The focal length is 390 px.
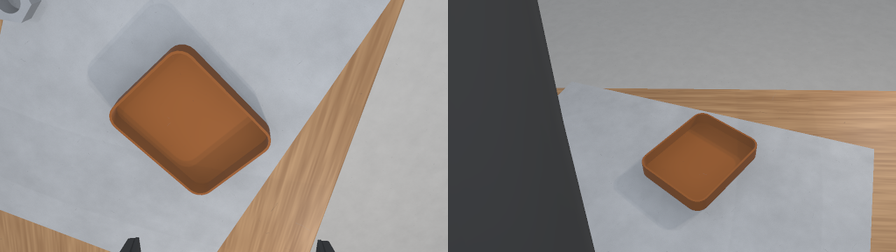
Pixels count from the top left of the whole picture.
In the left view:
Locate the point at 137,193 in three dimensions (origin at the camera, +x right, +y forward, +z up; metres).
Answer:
(-0.108, 0.483, -0.084)

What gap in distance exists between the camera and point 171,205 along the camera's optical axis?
488 millimetres

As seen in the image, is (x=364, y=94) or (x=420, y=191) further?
(x=420, y=191)

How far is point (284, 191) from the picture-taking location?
471 millimetres

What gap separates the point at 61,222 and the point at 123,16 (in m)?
0.29

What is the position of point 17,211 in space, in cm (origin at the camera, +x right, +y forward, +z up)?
(-27.0, 50.6, -11.1)

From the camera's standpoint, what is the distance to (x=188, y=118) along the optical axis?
1.397ft

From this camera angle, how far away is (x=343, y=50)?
38.5cm

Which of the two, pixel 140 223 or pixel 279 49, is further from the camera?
pixel 140 223

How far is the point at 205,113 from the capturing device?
1.385ft

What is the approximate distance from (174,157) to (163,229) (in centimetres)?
11.6

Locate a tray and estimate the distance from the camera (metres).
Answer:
(190, 121), 0.427 metres

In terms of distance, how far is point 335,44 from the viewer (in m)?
0.38

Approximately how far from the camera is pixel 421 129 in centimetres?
141.9

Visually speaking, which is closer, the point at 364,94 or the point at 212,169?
the point at 364,94

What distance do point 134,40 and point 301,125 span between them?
0.652 ft

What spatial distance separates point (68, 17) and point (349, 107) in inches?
11.94

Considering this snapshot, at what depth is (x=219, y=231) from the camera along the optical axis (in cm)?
50.6
